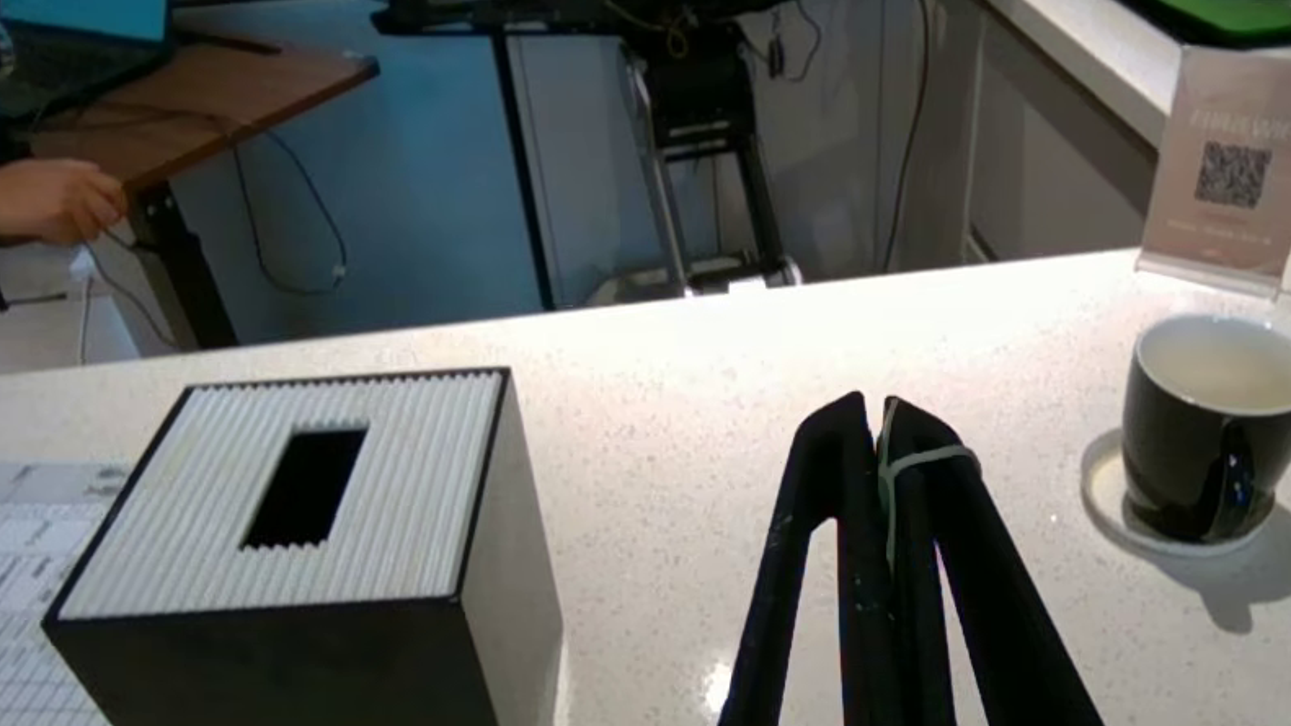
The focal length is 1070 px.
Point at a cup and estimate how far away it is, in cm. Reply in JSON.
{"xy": [1220, 424], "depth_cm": 49.7}
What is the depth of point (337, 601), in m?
0.321
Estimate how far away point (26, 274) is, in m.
1.109
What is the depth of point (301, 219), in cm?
176.0
